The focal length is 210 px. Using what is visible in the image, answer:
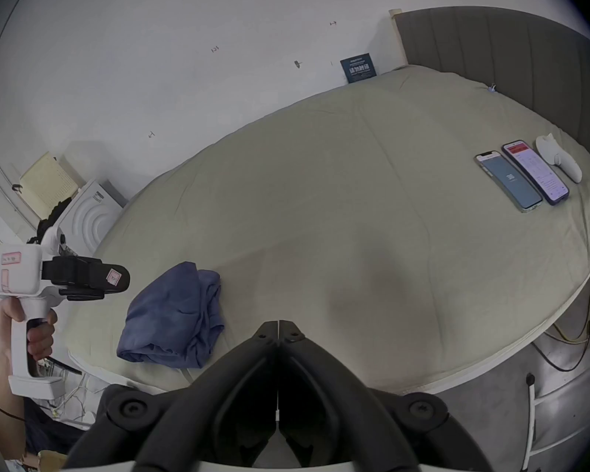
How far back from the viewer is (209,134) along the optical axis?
1.088 metres

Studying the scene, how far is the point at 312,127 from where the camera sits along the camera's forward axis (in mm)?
590

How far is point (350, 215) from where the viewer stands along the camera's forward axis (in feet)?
1.059

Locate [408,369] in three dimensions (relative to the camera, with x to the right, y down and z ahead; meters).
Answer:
(0.118, 0.135, 0.167)

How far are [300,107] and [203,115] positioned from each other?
59.9 cm

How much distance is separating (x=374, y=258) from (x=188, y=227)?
45.7cm

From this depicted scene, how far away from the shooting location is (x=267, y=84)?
92.3 cm

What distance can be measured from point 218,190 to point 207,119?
762 millimetres

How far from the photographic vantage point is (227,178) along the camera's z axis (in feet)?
1.945

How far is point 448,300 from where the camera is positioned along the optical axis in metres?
0.190

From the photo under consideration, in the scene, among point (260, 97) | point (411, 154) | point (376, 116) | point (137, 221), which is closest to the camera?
point (411, 154)

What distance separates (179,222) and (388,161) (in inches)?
21.86

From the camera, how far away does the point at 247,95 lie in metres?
0.956

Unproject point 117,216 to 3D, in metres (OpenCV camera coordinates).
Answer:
(-1.327, -0.145, 1.193)

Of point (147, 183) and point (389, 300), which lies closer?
point (389, 300)

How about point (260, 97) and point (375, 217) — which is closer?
point (375, 217)

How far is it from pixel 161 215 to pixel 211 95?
74.9 cm

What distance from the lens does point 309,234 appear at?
1.089 ft

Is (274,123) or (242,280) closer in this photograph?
(242,280)

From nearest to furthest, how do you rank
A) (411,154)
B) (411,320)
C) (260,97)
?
(411,320) < (411,154) < (260,97)

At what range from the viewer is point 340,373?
62mm

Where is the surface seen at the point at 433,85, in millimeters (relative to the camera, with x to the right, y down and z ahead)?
(479, -498, 488)

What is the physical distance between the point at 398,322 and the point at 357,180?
0.256 m
